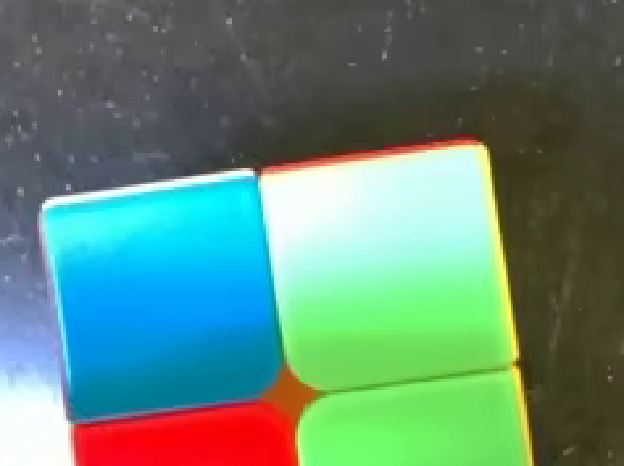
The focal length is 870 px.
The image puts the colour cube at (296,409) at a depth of 9.1 cm.
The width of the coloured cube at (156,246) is 2.3 cm.
